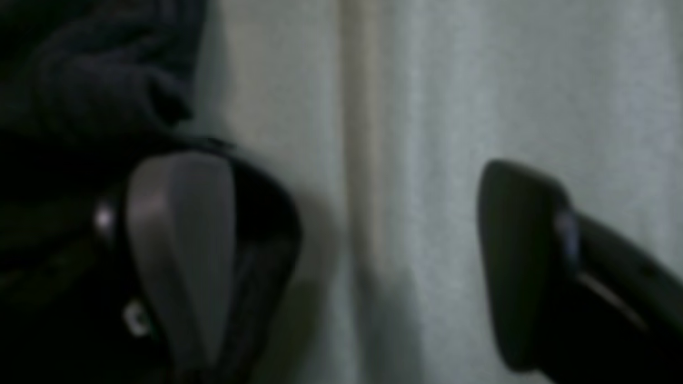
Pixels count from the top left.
**Question:** From the spot at (621, 257), how far is the spot at (459, 176) (millimetres)?
**Answer:** 87 millimetres.

**Question:** Okay, the spot at (459, 176) versus the spot at (76, 56): which one's closer to the camera?
**Answer:** The spot at (76, 56).

**Question:** What distance separates the spot at (621, 257) from the camera (millimetres)?
**Answer:** 72 millimetres.

**Question:** Depth reading at the spot at (345, 216) (millimetres)?
**Answer:** 155 millimetres.

